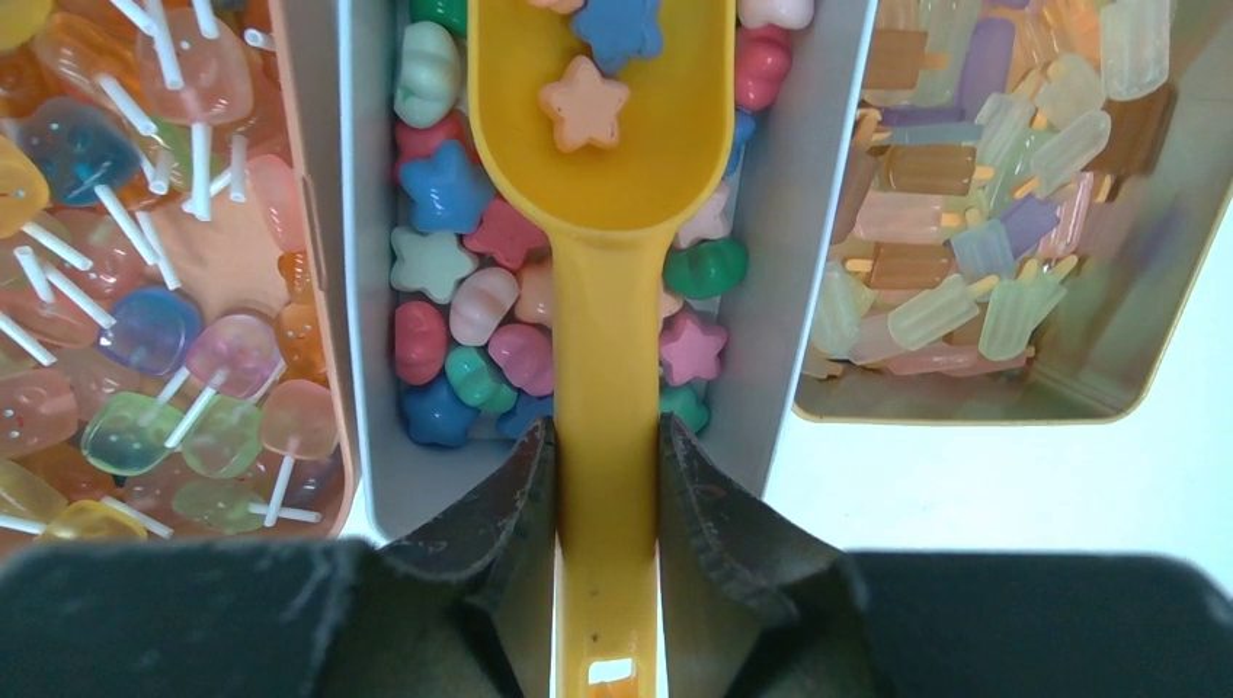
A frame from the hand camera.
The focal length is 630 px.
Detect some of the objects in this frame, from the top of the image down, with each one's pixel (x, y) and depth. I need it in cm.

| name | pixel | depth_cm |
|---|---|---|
| popsicle-shaped candy | [1134, 35] | 16.6 |
| popsicle-shaped candy | [985, 70] | 16.7 |
| popsicle-shaped candy | [1073, 89] | 17.2 |
| star-shaped candy | [583, 106] | 11.0 |
| popsicle-shaped candy | [1065, 156] | 18.0 |
| star-shaped candy | [451, 194] | 15.5 |
| star-shaped candy | [711, 221] | 17.0 |
| star-shaped candy | [503, 233] | 16.1 |
| star-shaped candy | [435, 265] | 16.5 |
| popsicle-shaped candy | [924, 320] | 19.6 |
| popsicle-shaped candy | [153, 332] | 16.1 |
| star-shaped candy | [691, 346] | 18.3 |
| popsicle-shaped candy | [236, 356] | 16.7 |
| popsicle-shaped candy | [38, 407] | 15.5 |
| star-shaped candy | [432, 413] | 17.6 |
| popsicle-shaped candy | [297, 420] | 16.9 |
| popsicle-shaped candy | [125, 438] | 16.6 |

